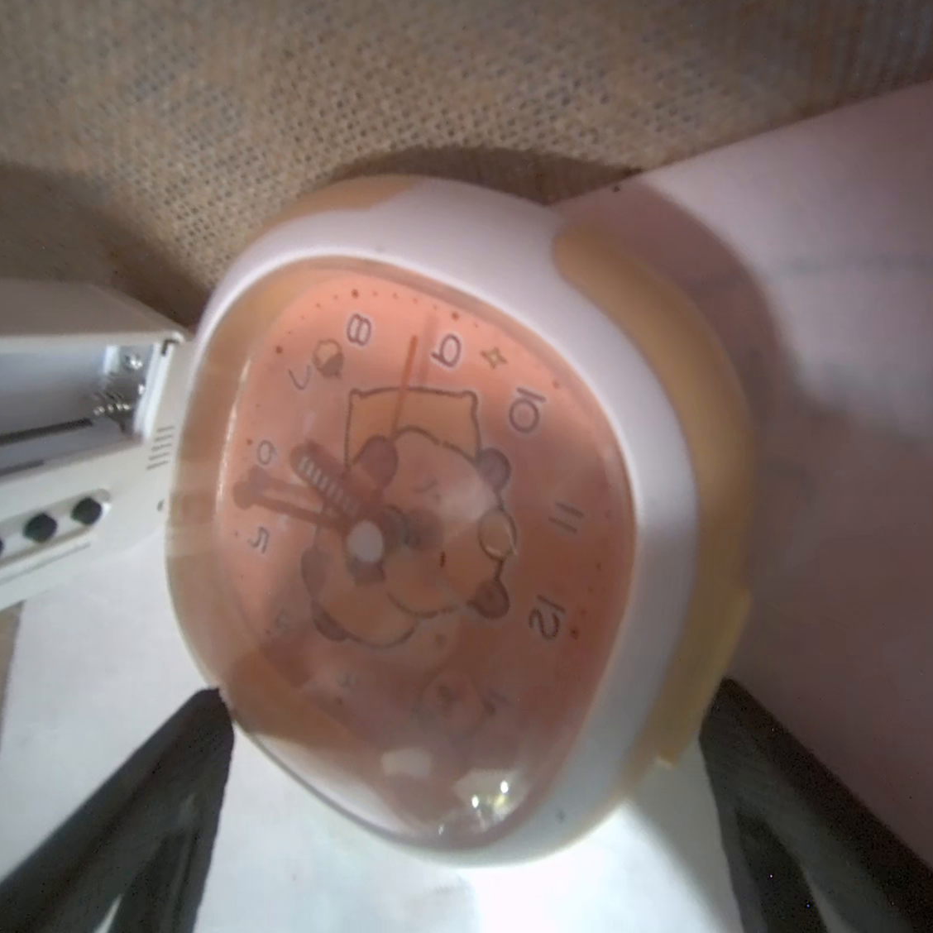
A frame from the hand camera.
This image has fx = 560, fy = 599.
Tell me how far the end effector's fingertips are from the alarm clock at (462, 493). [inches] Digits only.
1.6

